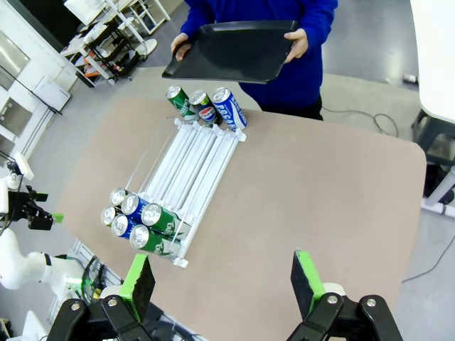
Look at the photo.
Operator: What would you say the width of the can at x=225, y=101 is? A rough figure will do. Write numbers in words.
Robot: two inches
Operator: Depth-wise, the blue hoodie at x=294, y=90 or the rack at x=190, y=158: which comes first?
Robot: the rack
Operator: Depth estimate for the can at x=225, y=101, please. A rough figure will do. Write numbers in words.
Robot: twenty-four inches
